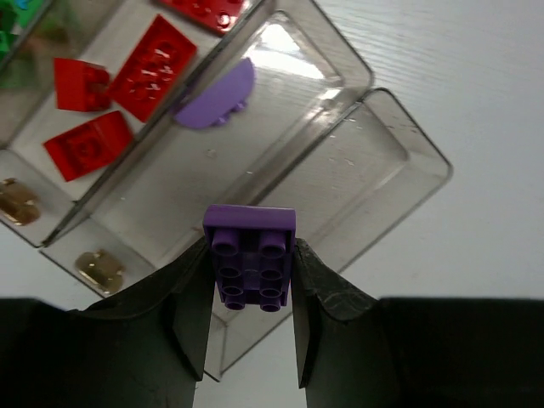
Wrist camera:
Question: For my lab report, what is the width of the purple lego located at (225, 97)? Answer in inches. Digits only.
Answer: 0.8

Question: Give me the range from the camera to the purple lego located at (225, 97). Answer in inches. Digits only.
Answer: 8.6

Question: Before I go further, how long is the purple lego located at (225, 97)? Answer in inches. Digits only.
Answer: 2.1

